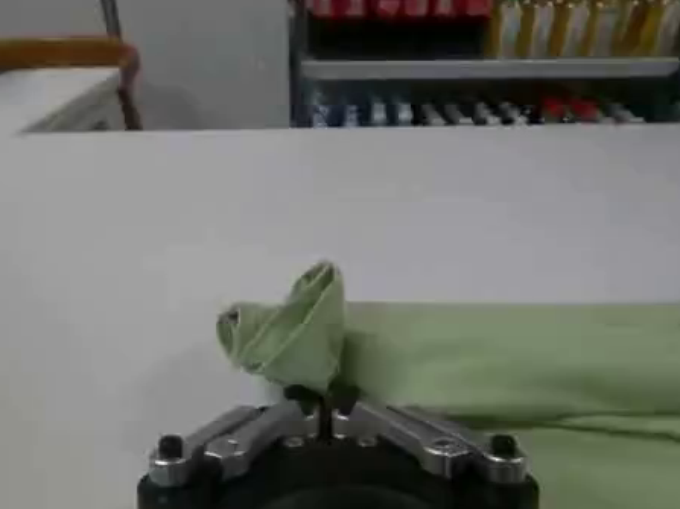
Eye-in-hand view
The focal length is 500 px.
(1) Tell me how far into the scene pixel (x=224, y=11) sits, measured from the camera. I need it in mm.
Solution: About 1665 mm
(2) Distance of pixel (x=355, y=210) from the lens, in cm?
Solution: About 40.1 cm
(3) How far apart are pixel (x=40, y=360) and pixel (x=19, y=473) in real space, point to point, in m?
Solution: About 0.069 m
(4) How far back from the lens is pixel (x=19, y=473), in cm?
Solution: About 18.8 cm
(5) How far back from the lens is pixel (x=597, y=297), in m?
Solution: About 0.312 m
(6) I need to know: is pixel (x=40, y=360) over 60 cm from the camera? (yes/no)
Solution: No
